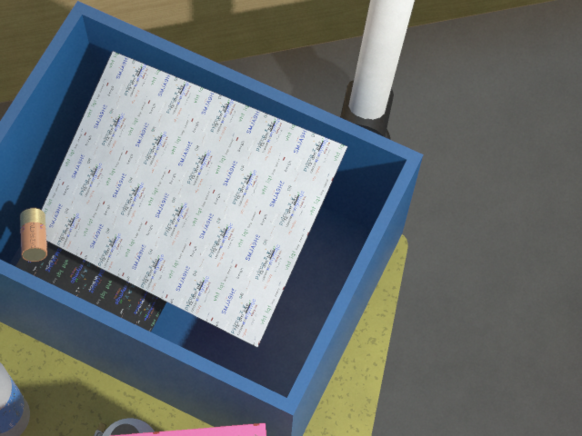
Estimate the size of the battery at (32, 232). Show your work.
Actual size ≈ 5.5 cm
Edge pixels: (32, 209), (34, 261)
Apparent size = √((34 - 32)² + (261 - 209)²) = 52 px
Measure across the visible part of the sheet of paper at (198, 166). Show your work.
Actual size ≈ 20.9 cm
Edge pixels: (144, 289), (229, 99)
Apparent size = √((229 - 144)² + (289 - 99)²) = 208 px
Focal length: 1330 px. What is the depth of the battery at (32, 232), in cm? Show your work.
Distance = focal length × actual size / apparent size = 1330 × 5.5 / 52 = 140.7 cm
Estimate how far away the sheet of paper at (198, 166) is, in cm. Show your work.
Distance = focal length × actual size / apparent size = 1330 × 20.9 / 208 = 133.6 cm
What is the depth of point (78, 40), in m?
1.426
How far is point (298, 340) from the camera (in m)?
1.499
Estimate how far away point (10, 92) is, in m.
2.001
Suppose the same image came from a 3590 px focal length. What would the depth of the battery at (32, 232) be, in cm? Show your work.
Distance = focal length × actual size / apparent size = 3590 × 5.5 / 52 = 379.7 cm
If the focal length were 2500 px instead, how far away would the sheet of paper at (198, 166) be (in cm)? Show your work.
Distance = focal length × actual size / apparent size = 2500 × 20.9 / 208 = 251.2 cm
